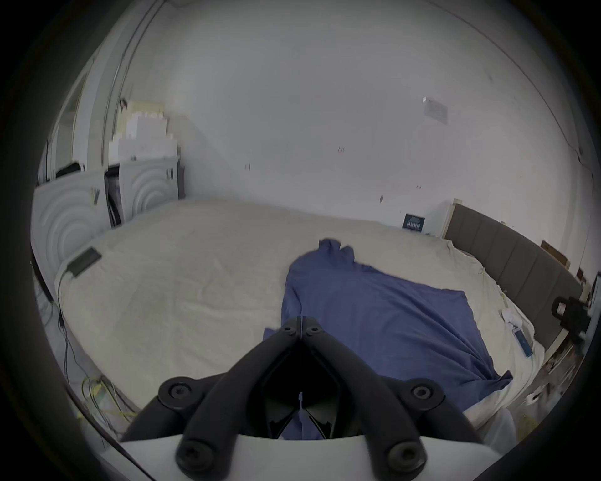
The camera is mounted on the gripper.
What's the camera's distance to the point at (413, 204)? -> I'd say 1119 millimetres.
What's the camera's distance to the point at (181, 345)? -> I'd say 246 millimetres.
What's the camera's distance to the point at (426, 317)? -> I'd say 379 millimetres.
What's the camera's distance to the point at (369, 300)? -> I'd say 438 millimetres.
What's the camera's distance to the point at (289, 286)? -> I'd say 445 millimetres.
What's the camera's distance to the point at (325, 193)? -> I'd say 1190 millimetres.
